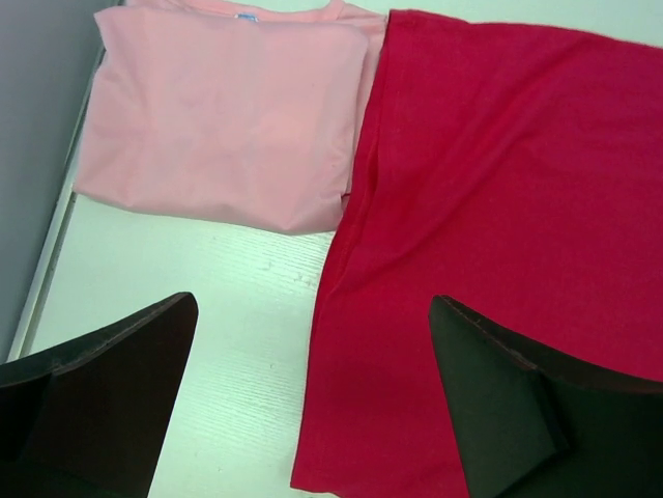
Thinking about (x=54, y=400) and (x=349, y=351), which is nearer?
(x=54, y=400)

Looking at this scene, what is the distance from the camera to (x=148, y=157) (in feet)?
1.207

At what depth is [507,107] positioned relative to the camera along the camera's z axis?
14.39 inches

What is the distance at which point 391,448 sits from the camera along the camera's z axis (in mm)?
351

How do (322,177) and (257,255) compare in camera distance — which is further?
(257,255)

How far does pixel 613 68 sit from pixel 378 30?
0.219 meters

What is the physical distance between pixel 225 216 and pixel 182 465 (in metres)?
0.227

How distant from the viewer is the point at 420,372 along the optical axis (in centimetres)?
35.6

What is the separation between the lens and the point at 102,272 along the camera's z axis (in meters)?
0.382

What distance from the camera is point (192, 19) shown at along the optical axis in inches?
14.80

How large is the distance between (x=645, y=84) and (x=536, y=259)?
19.2cm

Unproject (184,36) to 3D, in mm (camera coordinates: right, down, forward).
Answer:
(-134, -204, 375)

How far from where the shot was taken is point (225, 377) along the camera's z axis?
1.204ft

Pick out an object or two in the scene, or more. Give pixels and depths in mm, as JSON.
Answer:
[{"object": "pale pink t-shirt", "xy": [227, 113], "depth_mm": 369}]

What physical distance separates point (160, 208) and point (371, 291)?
0.677ft

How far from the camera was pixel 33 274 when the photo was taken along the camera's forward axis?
396 millimetres

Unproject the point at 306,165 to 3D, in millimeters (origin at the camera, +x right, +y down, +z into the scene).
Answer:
(-19, -79, 358)
